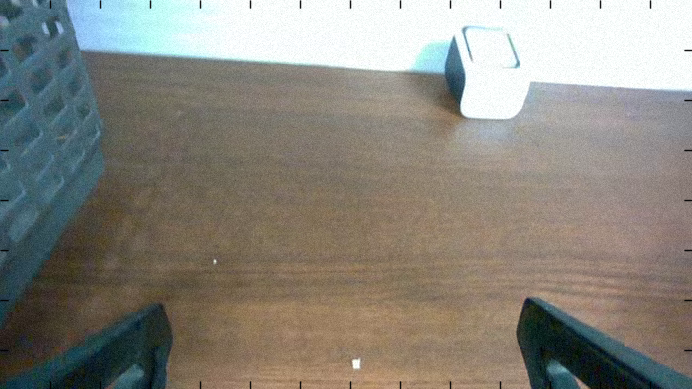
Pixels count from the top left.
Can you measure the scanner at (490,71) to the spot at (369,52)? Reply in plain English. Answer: That's roughly 19.8cm.
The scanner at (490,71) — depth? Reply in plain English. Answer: Its depth is about 45.5cm.
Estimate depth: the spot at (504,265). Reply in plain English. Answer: Its depth is about 30.9cm.
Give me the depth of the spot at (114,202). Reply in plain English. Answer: Close to 32.5cm.
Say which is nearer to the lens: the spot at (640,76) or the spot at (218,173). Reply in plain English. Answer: The spot at (218,173).
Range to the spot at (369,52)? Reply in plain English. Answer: Somewhere near 56.6cm.
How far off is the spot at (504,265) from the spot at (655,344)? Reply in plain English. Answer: It comes to 11.8cm.
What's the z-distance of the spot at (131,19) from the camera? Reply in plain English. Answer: Somewhere near 52.3cm.
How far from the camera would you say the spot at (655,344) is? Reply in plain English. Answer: I'd say 26.5cm.
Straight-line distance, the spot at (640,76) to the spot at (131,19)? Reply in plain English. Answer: It comes to 83.5cm.
